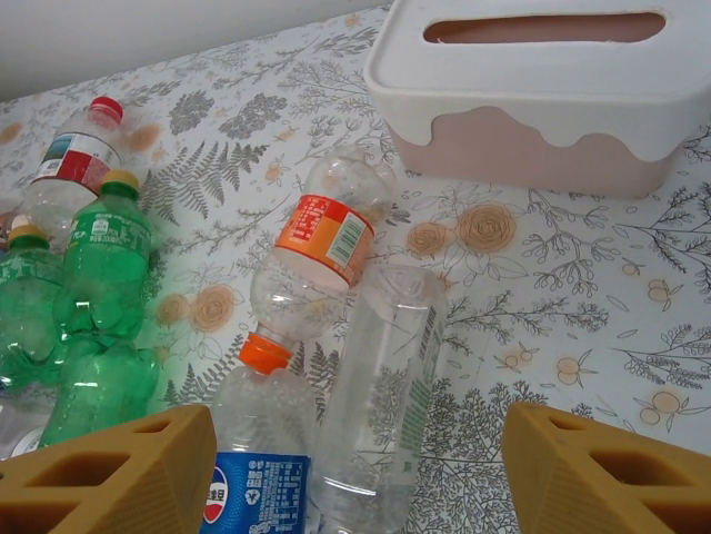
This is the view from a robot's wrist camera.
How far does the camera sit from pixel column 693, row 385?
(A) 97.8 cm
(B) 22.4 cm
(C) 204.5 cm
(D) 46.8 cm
B
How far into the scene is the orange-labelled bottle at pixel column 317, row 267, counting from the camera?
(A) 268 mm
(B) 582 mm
A
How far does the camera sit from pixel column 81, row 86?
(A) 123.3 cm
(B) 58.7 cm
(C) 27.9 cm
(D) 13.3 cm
B
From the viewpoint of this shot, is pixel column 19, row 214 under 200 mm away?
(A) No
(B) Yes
A
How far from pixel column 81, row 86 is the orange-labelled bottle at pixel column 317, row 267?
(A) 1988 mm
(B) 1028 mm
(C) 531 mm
C
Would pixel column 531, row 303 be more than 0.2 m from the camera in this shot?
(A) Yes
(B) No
A
